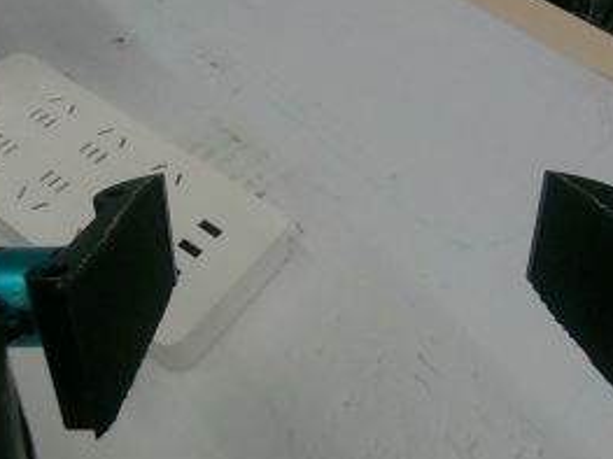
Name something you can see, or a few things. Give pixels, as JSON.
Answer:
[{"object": "strip", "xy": [92, 182]}]

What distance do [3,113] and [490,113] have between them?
29.8cm

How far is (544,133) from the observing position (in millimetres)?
328

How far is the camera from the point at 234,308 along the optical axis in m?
0.24

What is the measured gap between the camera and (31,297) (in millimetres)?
72

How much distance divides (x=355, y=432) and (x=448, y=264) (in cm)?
10.1

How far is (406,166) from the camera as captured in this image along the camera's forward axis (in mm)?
309

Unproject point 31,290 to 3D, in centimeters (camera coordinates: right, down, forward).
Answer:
(-3.9, 0.9, 7.2)

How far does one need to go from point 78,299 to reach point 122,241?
1.8cm

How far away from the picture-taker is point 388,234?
0.28 meters

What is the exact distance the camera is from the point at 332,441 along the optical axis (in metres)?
0.22

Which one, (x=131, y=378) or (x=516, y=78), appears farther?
(x=516, y=78)

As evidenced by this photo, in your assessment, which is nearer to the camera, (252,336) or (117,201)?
(117,201)

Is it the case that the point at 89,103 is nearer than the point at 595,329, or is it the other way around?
the point at 595,329

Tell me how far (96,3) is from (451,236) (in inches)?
12.79

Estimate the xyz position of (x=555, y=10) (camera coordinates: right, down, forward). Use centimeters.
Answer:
(21.5, -18.9, 43.3)

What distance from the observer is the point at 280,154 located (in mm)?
311

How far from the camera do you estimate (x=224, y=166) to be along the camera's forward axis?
1.001 ft
